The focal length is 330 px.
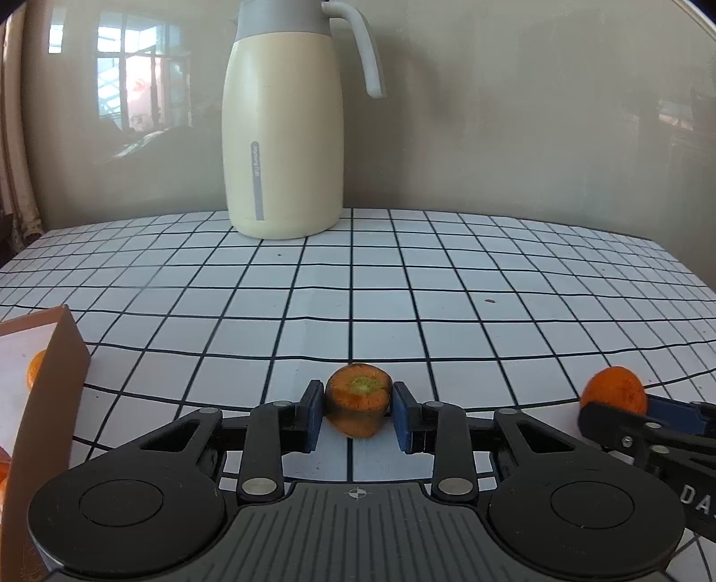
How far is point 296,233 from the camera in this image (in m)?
0.332

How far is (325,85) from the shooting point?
0.269 meters

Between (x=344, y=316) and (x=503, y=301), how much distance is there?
12.9 centimetres

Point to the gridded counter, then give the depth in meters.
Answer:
(402, 291), 0.263 meters

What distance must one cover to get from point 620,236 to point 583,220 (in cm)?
7.4

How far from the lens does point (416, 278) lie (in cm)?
28.0

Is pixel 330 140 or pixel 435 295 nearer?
pixel 435 295

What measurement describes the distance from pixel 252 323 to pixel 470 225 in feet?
0.959

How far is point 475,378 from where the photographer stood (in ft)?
0.616

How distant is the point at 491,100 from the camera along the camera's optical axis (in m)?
0.363

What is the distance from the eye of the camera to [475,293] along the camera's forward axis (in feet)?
0.866

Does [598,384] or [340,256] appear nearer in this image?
[598,384]

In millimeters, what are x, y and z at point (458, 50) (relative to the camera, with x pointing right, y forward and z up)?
(131, 326, 341)

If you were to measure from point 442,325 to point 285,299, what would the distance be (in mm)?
118

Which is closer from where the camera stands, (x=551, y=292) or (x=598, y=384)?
(x=598, y=384)

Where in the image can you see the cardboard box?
(49,403)

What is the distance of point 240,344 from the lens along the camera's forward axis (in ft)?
0.679

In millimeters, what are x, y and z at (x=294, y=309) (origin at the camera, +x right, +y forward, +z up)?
(-46, 239, 1)

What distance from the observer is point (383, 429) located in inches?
6.21
